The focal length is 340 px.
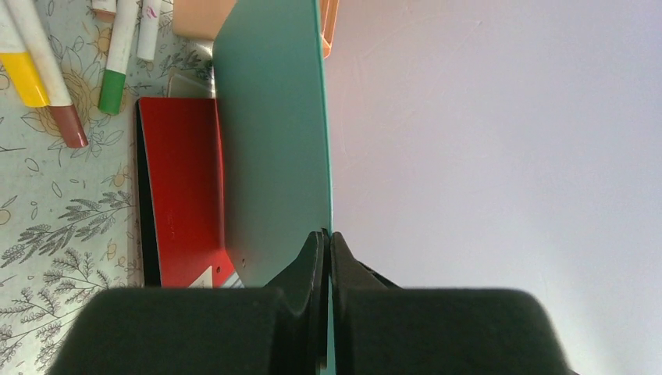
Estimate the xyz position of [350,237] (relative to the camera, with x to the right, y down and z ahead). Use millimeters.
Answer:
(37, 95, 686)

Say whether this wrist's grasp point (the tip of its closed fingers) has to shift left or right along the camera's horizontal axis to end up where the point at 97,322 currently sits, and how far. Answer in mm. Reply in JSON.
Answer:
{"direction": "left", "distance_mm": 21}

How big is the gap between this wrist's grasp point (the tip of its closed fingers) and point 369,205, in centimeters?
52.3

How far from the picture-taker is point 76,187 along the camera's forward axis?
0.238 meters

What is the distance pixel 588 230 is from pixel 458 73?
374mm

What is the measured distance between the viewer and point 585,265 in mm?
623

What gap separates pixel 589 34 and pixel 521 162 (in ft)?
0.748

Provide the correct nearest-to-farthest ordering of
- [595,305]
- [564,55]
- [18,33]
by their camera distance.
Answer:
[18,33], [564,55], [595,305]

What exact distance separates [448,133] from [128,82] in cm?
51.4

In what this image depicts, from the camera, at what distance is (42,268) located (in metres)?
0.224

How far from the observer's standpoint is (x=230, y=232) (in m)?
0.388

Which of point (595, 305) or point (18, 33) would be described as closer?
point (18, 33)

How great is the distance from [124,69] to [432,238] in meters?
0.574

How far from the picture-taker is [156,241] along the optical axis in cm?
29.7

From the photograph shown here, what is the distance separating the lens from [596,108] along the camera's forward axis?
0.567m

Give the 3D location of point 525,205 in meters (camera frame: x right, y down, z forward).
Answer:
(0.359, 0.026, 0.620)

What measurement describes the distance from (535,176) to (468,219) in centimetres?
14.1

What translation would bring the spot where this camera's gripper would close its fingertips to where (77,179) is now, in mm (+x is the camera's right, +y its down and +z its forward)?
(-180, -27, 88)

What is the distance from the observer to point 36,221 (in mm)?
213

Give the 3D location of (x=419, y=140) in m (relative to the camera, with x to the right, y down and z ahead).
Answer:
(0.162, -0.095, 0.625)

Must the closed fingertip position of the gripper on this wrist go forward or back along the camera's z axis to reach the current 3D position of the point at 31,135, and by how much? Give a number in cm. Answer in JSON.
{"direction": "forward", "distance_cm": 5.0}

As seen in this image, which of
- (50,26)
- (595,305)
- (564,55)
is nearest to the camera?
(50,26)

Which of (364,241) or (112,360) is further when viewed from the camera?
(364,241)

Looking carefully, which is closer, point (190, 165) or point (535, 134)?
point (190, 165)

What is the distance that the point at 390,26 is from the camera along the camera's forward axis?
0.589 m

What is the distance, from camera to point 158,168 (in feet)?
0.954

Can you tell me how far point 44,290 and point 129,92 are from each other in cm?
15.7
